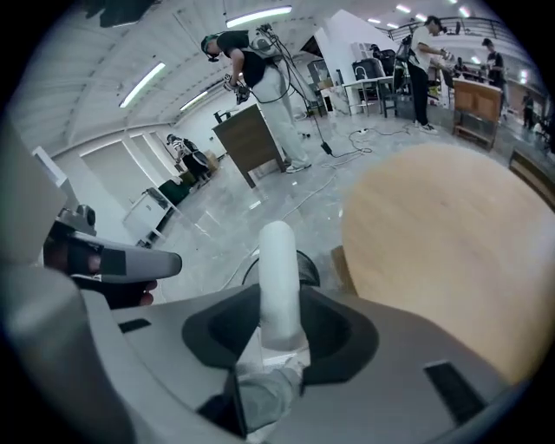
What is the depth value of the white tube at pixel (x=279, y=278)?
10.1 centimeters
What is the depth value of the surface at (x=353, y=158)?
105.3 centimeters
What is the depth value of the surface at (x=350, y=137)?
139.8 centimeters
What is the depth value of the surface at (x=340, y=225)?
66.7 centimeters
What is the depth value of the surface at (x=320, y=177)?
103.7 centimeters
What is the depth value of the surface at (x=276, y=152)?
120.8 centimeters
